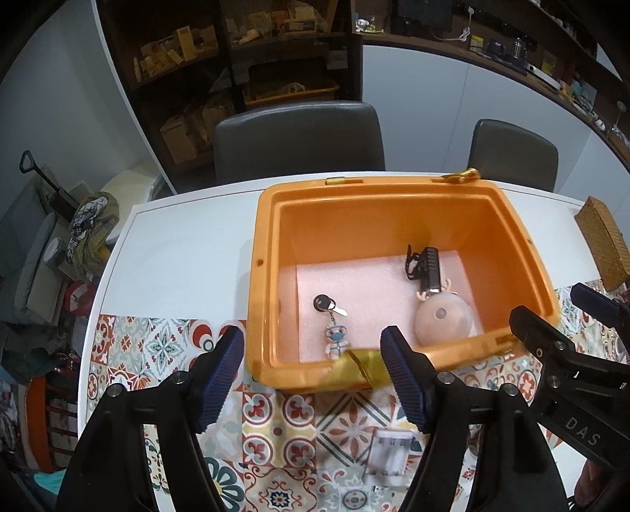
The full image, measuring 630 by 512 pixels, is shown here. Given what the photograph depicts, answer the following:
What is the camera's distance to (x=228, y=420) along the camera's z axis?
252 millimetres

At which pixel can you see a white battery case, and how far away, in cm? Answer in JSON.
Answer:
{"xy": [388, 455], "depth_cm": 21.2}

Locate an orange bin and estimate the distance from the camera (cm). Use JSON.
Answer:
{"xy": [267, 252], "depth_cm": 20.2}

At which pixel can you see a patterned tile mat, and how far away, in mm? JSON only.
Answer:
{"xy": [284, 425], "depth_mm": 248}

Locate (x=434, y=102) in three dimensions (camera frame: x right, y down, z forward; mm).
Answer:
(432, -586, 631)

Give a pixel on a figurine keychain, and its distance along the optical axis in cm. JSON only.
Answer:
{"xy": [334, 328], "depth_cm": 27.0}

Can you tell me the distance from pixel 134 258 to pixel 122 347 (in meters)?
0.19

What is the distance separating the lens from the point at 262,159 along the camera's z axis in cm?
49.1

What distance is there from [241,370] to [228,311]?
0.292 feet

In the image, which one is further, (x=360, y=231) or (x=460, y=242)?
(x=460, y=242)

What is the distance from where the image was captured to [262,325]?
0.550 ft

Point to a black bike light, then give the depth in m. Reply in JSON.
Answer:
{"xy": [427, 266], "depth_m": 0.297}

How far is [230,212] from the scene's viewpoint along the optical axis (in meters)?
0.43

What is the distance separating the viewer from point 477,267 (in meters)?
0.28

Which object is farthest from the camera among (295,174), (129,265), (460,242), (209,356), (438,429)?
(295,174)

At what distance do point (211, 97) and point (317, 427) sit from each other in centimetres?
117.2

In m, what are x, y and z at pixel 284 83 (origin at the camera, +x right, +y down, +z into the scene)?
(-0.117, -0.768, 0.793)

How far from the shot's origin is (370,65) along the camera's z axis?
53.1 centimetres

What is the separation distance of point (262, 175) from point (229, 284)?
0.929 ft

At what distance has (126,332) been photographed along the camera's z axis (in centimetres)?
32.0

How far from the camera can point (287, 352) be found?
20.5 centimetres

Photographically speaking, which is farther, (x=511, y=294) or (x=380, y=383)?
(x=511, y=294)
